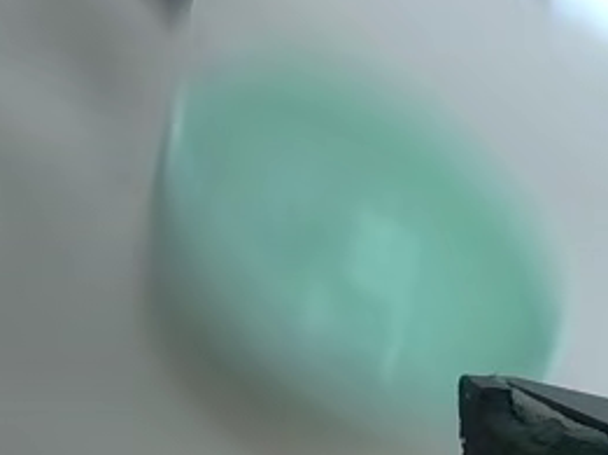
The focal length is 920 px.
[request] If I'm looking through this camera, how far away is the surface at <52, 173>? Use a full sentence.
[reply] Looking through the camera, the surface at <52, 173> is about 295mm away.
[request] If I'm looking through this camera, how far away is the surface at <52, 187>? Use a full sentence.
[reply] Looking through the camera, the surface at <52, 187> is about 291mm away.
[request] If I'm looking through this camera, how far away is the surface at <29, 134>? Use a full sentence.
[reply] Looking through the camera, the surface at <29, 134> is about 300mm away.
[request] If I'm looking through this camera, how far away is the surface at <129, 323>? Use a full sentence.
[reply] Looking through the camera, the surface at <129, 323> is about 272mm away.
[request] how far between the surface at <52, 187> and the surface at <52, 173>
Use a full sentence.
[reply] Measured point to point, the surface at <52, 187> and the surface at <52, 173> are 6mm apart.
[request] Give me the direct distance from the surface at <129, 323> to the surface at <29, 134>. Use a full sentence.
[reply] The segment joining the surface at <129, 323> and the surface at <29, 134> has a length of 77mm.
